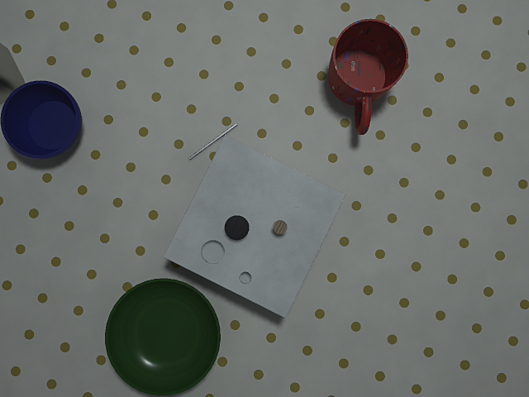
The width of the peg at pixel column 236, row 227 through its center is 25 mm.
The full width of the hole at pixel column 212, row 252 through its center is 25 mm.
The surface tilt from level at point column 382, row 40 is 87 deg.
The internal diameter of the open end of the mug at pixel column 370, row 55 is 72 mm.
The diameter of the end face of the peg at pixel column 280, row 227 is 14 mm.
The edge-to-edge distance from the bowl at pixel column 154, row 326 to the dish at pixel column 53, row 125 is 165 mm.
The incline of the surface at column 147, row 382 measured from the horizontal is 51 deg.
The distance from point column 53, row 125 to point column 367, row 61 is 368 mm.
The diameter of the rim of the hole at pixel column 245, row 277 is 13 mm.
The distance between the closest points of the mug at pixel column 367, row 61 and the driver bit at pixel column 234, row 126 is 115 mm.
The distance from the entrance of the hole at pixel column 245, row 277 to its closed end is 8 mm.
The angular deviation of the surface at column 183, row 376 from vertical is 46 deg.
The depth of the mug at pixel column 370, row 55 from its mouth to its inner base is 66 mm.
